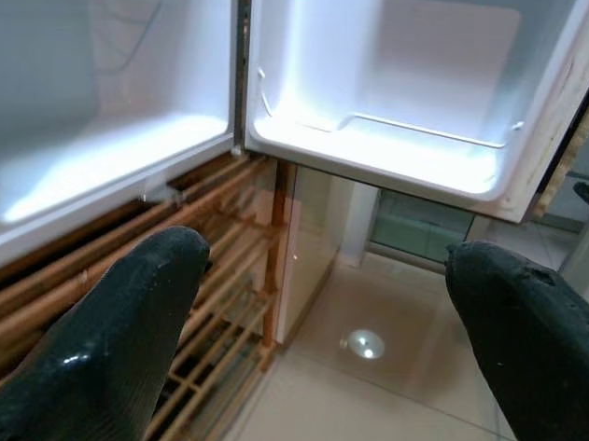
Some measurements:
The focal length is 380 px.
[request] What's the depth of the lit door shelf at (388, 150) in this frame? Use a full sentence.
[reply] The lit door shelf at (388, 150) sits 0.515 m from the camera.
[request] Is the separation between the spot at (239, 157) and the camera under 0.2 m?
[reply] Nope.
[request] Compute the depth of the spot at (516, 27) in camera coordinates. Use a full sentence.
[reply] The range from the camera to the spot at (516, 27) is 0.429 m.
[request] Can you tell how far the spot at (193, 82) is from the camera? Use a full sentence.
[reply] From the viewpoint of this photo, the spot at (193, 82) is 0.568 m away.
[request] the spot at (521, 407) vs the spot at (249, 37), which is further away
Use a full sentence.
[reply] Between the spot at (249, 37) and the spot at (521, 407), the one that lies farther from the camera is the spot at (249, 37).
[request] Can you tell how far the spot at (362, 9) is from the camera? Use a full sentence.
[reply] Along the camera's viewing axis, the spot at (362, 9) is 0.483 m out.
